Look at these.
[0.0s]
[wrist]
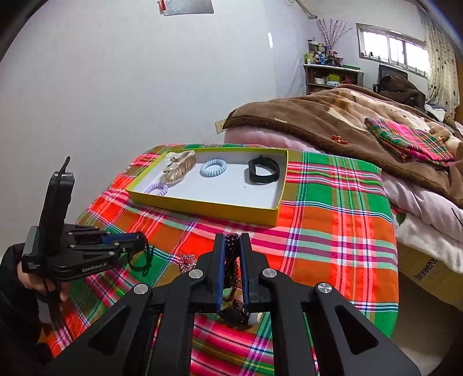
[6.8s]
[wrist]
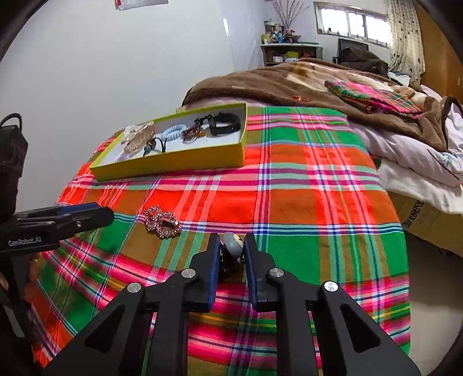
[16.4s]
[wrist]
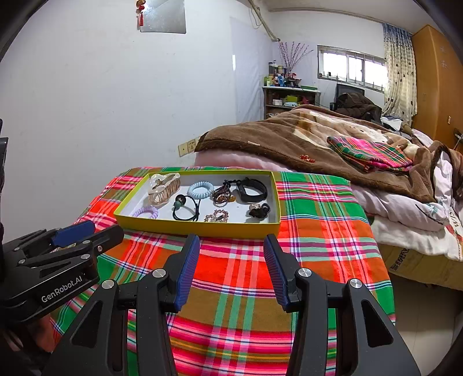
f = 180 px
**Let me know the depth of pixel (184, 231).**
About 25 centimetres from the camera.

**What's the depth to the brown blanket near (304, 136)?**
The brown blanket near (304, 136) sits about 67 centimetres away.

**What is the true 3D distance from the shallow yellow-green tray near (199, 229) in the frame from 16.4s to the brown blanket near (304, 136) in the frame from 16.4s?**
Approximately 62 centimetres.

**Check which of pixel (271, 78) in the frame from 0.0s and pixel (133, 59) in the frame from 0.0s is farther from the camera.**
That would be pixel (271, 78) in the frame from 0.0s.

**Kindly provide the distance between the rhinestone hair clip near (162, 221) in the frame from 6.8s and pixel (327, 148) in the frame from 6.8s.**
22 centimetres

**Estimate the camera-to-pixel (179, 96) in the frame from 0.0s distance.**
Estimated at 95 centimetres.

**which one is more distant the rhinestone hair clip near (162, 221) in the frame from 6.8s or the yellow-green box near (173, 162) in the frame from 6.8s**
The yellow-green box is further.

